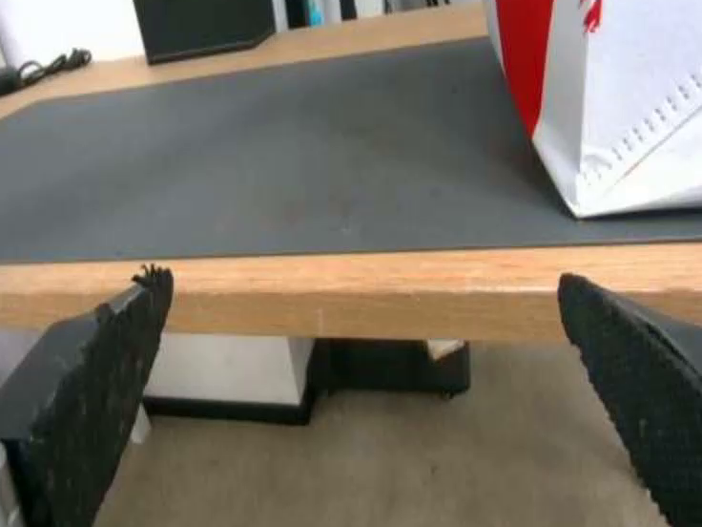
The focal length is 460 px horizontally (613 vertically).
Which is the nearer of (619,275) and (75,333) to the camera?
(75,333)

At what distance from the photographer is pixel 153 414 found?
1402mm

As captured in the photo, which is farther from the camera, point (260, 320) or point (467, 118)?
point (467, 118)

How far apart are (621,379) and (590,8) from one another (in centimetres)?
15.9

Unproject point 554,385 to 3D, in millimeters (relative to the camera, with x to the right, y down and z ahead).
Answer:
(560, 252, 1301)

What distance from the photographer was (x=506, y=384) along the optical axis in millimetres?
1324

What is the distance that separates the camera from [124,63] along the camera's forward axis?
0.864 metres

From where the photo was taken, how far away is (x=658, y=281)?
8.05 inches

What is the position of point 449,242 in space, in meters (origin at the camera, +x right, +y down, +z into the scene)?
(0.052, -0.008, 0.251)

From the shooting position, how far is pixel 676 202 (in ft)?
0.754

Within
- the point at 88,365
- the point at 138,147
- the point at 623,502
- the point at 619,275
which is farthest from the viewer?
the point at 623,502

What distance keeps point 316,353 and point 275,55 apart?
31.35 inches

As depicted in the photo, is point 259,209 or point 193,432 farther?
point 193,432

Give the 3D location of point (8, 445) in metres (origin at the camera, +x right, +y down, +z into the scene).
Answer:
(-0.055, 0.022, 0.071)

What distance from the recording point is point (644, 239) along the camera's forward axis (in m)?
0.225

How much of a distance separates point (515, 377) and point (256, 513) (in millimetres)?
762

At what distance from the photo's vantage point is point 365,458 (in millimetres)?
1202

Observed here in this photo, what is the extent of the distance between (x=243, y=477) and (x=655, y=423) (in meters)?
1.234

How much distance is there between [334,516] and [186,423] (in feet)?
1.729

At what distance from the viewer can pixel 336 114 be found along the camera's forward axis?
439 millimetres

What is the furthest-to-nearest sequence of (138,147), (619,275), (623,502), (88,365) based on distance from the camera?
(623,502), (138,147), (619,275), (88,365)

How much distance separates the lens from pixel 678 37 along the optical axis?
0.685 ft

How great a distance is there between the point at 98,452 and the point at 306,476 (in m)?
1.163
